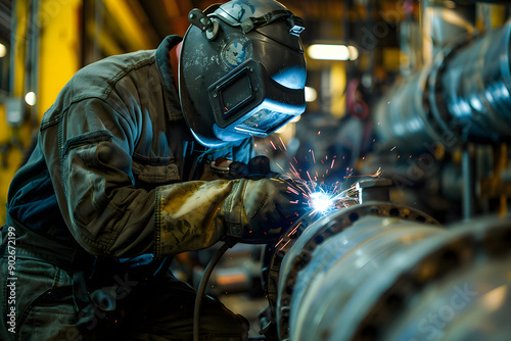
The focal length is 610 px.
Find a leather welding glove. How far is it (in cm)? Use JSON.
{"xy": [261, 209], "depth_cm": 133.6}
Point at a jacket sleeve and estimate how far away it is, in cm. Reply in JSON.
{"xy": [115, 191], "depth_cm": 135.1}
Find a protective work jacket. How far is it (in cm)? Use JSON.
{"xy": [122, 166], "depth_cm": 138.4}
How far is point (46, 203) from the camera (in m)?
1.51
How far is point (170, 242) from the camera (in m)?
1.34
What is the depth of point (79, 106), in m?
1.42
